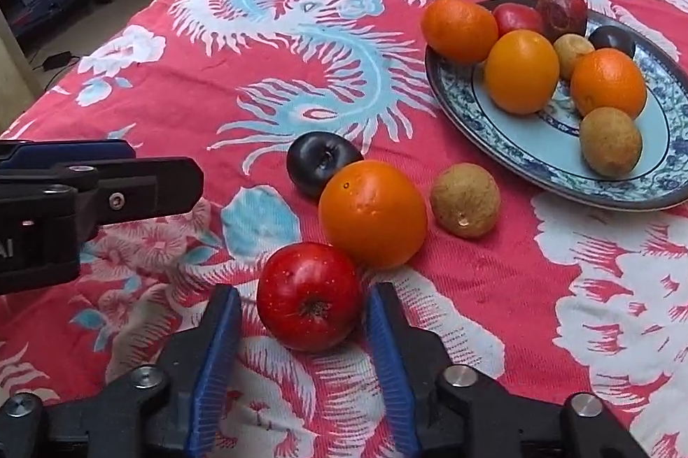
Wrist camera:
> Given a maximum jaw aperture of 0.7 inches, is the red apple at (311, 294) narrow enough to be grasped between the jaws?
no
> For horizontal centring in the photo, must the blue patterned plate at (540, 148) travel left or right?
left
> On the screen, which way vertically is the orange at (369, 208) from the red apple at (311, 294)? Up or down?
up
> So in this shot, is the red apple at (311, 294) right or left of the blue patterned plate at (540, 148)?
left
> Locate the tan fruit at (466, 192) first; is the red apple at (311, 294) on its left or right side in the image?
left
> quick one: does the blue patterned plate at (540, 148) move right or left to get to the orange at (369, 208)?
left
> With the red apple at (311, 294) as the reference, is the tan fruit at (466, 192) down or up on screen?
up
